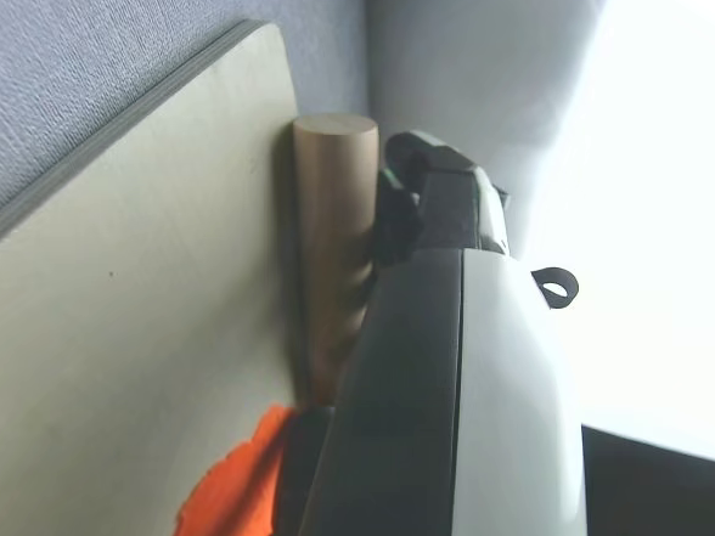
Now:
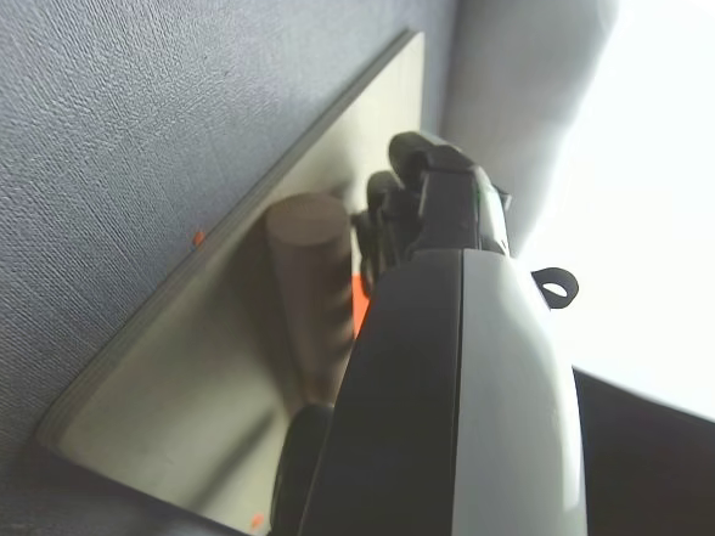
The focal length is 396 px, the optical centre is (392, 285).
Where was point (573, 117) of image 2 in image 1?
[552, 137]
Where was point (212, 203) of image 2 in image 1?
out of view
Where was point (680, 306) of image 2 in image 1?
[697, 352]
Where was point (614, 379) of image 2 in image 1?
[619, 426]
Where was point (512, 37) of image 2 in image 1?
[452, 28]
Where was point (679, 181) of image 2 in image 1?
[698, 210]
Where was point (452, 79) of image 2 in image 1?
[375, 97]
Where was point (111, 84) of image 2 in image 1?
out of view
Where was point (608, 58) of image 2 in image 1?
[598, 50]
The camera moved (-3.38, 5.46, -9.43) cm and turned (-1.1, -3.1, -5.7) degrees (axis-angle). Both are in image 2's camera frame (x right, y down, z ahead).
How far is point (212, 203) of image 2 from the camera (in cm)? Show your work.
Match in image 1: out of view, so can't triangulate
Depth ~ 10.9 cm
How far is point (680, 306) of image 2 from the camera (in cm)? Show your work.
Match in image 1: (697, 352)
Lens distortion: too large to triangulate
Depth ~ 40.5 cm
